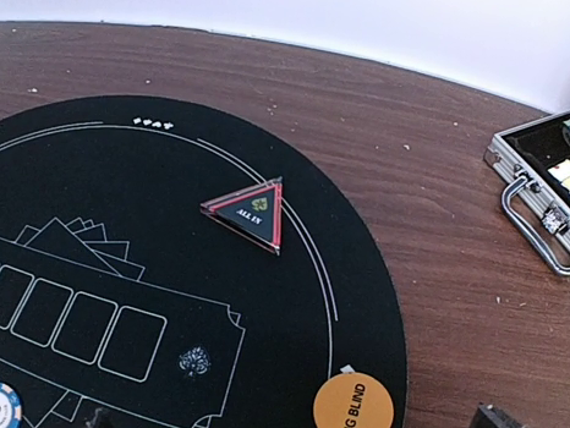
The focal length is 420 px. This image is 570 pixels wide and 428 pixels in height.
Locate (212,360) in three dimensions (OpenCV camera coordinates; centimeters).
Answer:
(-4.4, 8.9, 24.0)

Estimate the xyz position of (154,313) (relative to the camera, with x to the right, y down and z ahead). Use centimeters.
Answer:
(-8.4, 6.4, 25.5)

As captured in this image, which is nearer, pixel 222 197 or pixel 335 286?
pixel 335 286

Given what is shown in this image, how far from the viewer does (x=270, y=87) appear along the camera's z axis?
43.1 cm

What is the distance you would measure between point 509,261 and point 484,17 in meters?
0.32

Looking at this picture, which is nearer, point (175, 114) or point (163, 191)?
point (163, 191)

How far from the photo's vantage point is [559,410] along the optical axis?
9.05 inches

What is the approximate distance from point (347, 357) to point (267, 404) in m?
0.06

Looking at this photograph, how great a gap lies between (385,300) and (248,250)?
102 mm

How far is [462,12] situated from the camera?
438 millimetres

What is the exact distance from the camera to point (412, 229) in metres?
0.32

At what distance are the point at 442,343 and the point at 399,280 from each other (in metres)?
0.06

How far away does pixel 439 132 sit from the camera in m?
0.41

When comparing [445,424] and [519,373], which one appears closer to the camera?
[445,424]

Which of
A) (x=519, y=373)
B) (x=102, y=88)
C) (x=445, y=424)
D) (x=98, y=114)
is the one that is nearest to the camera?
(x=445, y=424)

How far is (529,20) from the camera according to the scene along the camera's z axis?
419 mm

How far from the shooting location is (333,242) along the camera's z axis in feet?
1.00

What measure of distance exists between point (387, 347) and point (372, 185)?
14.7 cm

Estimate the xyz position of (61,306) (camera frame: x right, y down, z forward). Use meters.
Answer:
(-0.151, 0.062, 0.249)

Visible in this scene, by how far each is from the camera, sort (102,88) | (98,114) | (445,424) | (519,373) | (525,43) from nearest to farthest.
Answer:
(445,424) < (519,373) < (98,114) < (102,88) < (525,43)

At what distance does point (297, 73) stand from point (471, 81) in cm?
24.4

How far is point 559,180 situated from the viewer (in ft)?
1.08

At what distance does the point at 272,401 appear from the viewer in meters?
0.23
